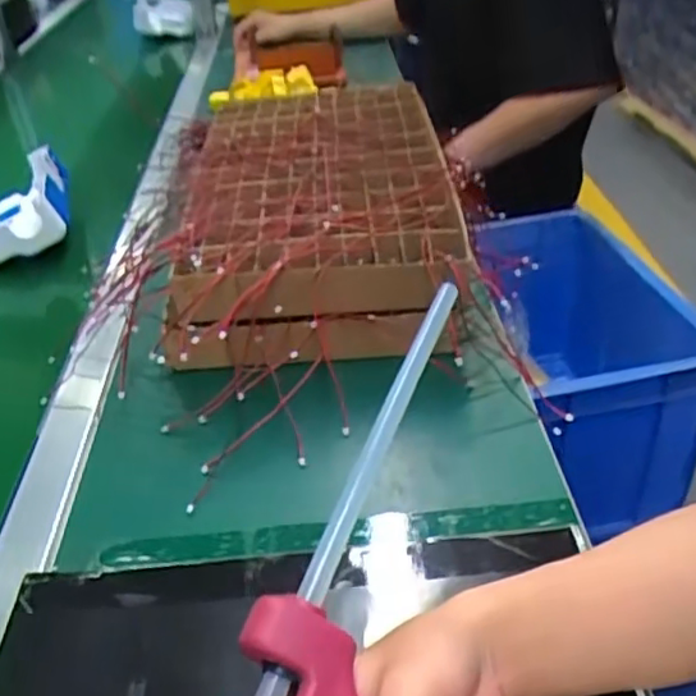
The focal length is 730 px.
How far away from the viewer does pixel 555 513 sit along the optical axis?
48.3cm

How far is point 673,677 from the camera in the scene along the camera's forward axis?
373 mm

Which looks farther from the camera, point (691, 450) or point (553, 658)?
point (691, 450)

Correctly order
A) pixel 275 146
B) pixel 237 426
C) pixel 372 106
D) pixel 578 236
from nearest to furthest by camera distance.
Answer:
pixel 237 426 → pixel 275 146 → pixel 372 106 → pixel 578 236

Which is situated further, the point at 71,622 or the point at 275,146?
the point at 275,146

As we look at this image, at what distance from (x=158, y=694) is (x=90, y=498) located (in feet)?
0.534

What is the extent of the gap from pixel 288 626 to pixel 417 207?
1.440 feet

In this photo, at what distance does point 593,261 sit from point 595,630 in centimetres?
93.7

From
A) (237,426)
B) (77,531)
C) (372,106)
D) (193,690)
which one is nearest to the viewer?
(193,690)

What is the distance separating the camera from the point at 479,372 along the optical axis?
1.978 ft

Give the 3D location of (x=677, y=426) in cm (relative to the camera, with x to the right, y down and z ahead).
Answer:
(41.4, 9.9, 92.0)

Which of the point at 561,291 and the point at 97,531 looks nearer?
the point at 97,531

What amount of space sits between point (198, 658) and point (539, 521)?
229 mm

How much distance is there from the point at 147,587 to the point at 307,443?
15.1cm

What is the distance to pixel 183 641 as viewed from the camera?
1.416 ft

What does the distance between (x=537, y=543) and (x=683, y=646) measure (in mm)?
114

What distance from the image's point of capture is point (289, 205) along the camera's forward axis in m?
0.662

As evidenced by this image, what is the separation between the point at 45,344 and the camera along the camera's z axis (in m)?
0.910

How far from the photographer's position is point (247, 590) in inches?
17.85

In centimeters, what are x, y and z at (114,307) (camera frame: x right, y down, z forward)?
(-21.5, -3.7, 67.4)

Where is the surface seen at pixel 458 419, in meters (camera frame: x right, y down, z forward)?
(0.087, 0.056, 0.573)

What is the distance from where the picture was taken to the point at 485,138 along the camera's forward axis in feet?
3.467

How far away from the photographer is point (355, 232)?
0.620 m
